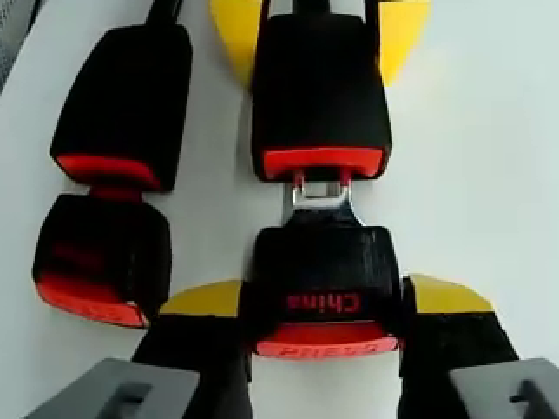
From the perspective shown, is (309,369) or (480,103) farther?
(480,103)

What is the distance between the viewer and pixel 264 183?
14.7 cm

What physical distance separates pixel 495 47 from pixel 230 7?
145 millimetres

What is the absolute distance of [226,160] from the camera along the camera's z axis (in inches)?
5.91

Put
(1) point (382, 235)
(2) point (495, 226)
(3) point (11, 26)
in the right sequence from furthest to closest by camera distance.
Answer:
(3) point (11, 26) → (2) point (495, 226) → (1) point (382, 235)

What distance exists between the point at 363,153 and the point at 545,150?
107 millimetres

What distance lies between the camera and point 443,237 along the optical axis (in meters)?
0.14

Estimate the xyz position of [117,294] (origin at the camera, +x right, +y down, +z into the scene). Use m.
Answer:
(-0.052, 0.030, 0.110)

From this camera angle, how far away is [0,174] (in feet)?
0.50

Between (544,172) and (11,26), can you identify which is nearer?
(544,172)

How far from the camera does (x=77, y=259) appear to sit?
11.2cm

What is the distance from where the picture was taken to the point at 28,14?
0.630 feet

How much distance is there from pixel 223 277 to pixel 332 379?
5.6 centimetres

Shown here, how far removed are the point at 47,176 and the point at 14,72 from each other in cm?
8.2

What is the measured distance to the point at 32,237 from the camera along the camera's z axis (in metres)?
0.14

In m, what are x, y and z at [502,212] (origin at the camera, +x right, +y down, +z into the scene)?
(0.096, 0.006, 0.140)

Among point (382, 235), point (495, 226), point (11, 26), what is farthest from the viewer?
point (11, 26)

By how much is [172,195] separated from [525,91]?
180 millimetres

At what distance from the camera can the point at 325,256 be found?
11.6cm

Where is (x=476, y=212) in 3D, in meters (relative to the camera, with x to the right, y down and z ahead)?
(0.083, 0.005, 0.141)

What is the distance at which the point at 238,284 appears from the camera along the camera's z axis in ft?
0.35

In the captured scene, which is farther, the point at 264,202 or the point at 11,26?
the point at 11,26

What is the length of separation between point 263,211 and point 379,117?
0.187ft
